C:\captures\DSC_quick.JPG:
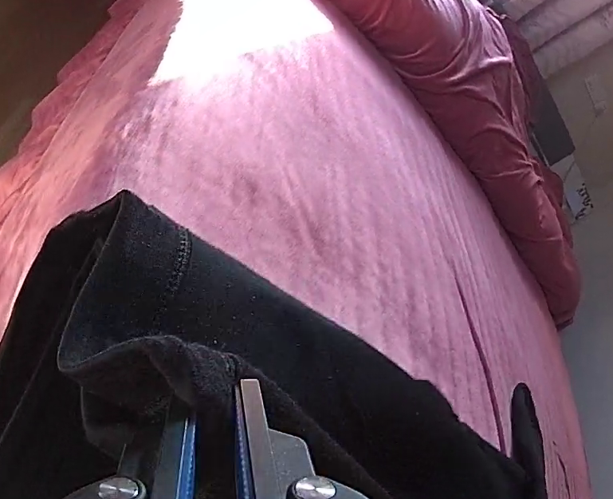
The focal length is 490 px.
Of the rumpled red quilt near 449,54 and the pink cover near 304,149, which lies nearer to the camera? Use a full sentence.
The rumpled red quilt near 449,54 and the pink cover near 304,149 differ in depth, and the closer of them is the pink cover.
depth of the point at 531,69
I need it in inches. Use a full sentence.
In camera coordinates, the point at 531,69 has a depth of 70.9 inches.
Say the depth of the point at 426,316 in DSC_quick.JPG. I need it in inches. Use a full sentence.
The distance between the lens and the point at 426,316 in DSC_quick.JPG is 20.3 inches.
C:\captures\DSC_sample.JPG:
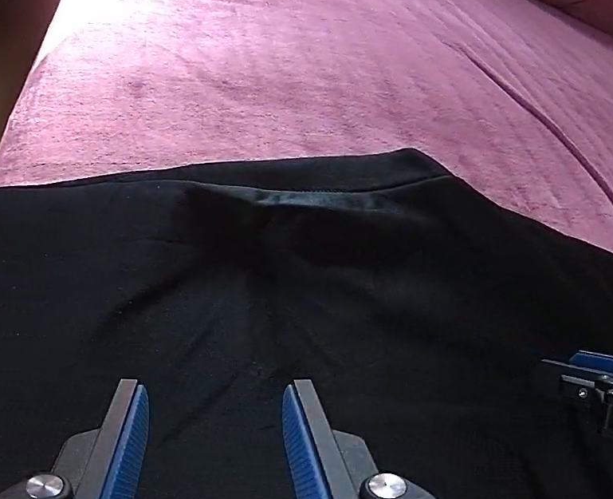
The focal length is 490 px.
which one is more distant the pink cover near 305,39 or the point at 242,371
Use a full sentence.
Checking the pink cover near 305,39 against the point at 242,371, the farther from the camera turns out to be the pink cover near 305,39.
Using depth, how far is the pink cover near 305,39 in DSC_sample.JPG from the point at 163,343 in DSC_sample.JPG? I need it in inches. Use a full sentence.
The Euclidean distance from the pink cover near 305,39 in DSC_sample.JPG to the point at 163,343 in DSC_sample.JPG measures 14.3 inches.
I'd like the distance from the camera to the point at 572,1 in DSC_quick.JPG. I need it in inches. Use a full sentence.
Looking through the camera, the point at 572,1 in DSC_quick.JPG is about 64.0 inches away.
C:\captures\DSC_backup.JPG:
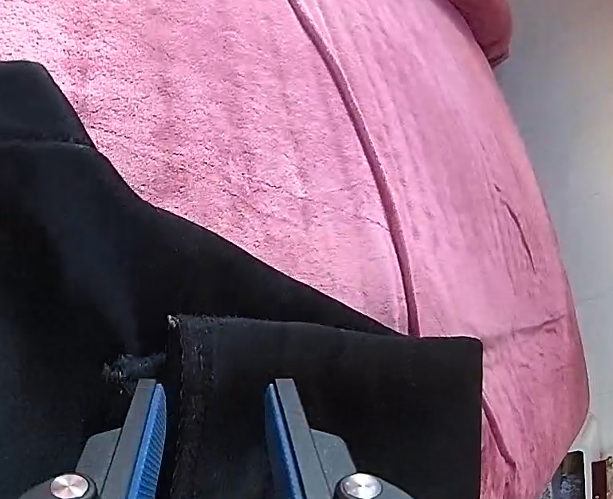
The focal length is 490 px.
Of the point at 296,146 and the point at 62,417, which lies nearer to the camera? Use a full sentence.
Of the point at 296,146 and the point at 62,417, the one in front from the camera's view is the point at 62,417.
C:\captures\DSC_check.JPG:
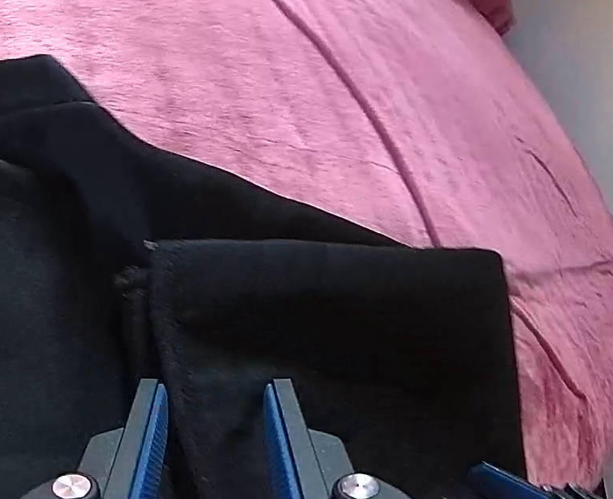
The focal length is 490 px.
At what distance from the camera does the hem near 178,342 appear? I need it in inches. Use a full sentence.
Looking through the camera, the hem near 178,342 is about 6.5 inches away.
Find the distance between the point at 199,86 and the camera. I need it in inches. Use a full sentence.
Along the camera's viewing axis, the point at 199,86 is 11.4 inches out.
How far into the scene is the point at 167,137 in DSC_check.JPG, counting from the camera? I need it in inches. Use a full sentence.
The camera sees the point at 167,137 in DSC_check.JPG at a depth of 9.9 inches.
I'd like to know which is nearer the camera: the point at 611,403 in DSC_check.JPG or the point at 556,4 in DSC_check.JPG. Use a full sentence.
Checking the point at 611,403 in DSC_check.JPG against the point at 556,4 in DSC_check.JPG, the one with less depth is the point at 611,403 in DSC_check.JPG.
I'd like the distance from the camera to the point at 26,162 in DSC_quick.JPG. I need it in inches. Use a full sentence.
The camera depth at the point at 26,162 in DSC_quick.JPG is 17.4 inches.
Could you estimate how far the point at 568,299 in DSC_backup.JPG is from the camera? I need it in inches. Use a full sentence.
Looking through the camera, the point at 568,299 in DSC_backup.JPG is about 45.0 inches away.
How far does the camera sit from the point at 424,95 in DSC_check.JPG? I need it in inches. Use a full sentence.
The camera's distance to the point at 424,95 in DSC_check.JPG comes out to 21.1 inches.
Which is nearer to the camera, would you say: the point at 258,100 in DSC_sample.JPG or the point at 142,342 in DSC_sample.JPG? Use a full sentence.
Between the point at 258,100 in DSC_sample.JPG and the point at 142,342 in DSC_sample.JPG, the one that comes first in depth is the point at 142,342 in DSC_sample.JPG.
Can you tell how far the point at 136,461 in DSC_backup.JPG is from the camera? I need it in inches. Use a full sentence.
The camera sees the point at 136,461 in DSC_backup.JPG at a depth of 3.3 inches.
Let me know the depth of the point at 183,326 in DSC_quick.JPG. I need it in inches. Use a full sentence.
The estimated depth of the point at 183,326 in DSC_quick.JPG from the camera is 6.3 inches.
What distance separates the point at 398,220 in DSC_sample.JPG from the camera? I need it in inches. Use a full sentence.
Looking through the camera, the point at 398,220 in DSC_sample.JPG is about 11.3 inches away.
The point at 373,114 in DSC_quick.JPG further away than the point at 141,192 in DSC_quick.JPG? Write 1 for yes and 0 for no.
1
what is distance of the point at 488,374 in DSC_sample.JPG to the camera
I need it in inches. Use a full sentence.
In camera coordinates, the point at 488,374 in DSC_sample.JPG has a depth of 10.0 inches.
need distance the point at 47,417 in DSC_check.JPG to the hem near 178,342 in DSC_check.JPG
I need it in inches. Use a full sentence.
A string stretched from the point at 47,417 in DSC_check.JPG to the hem near 178,342 in DSC_check.JPG would measure 2.1 inches.
